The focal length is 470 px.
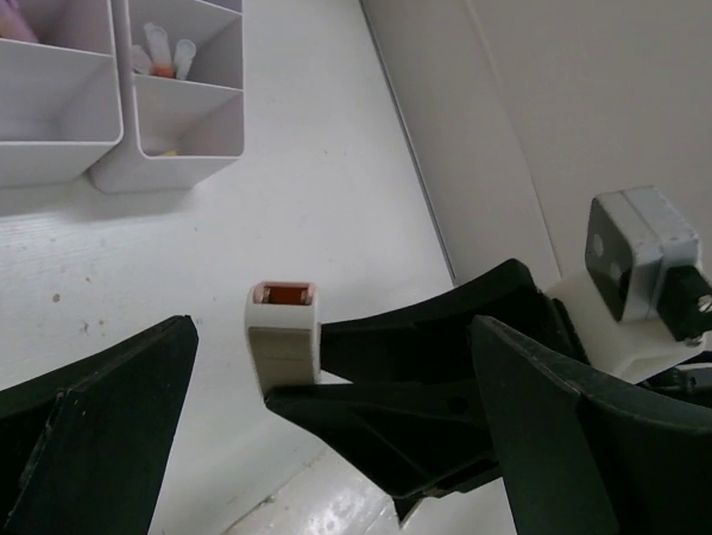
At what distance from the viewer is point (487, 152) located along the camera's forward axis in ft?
2.535

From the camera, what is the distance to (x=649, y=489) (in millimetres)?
62

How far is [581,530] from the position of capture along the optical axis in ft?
0.263

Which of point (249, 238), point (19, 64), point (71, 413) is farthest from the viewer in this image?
point (249, 238)

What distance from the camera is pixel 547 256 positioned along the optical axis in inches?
29.60

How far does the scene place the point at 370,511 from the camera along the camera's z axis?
0.478 meters

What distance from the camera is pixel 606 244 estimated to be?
0.183 meters

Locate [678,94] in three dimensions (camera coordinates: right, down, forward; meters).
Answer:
(0.431, -0.232, 0.625)

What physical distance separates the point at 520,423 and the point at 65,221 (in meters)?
0.330

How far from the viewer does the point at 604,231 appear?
184 mm

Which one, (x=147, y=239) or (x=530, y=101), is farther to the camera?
(x=530, y=101)

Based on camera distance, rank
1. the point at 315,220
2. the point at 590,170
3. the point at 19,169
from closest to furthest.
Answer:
the point at 19,169, the point at 315,220, the point at 590,170

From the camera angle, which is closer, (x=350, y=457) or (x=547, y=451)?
(x=547, y=451)

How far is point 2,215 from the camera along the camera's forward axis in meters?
0.293

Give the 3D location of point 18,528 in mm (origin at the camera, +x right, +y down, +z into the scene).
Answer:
(-54, 41, 72)

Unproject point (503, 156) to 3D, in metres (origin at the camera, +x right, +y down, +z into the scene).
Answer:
(0.240, -0.181, 0.761)

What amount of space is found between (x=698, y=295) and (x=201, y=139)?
365 millimetres

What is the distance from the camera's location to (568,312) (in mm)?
207

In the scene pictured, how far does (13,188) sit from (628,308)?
1.175 ft

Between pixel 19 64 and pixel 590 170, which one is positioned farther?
pixel 590 170

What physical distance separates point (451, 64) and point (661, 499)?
32.13 inches

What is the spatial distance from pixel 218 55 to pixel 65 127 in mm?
127

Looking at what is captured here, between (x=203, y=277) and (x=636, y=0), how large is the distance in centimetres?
66.8
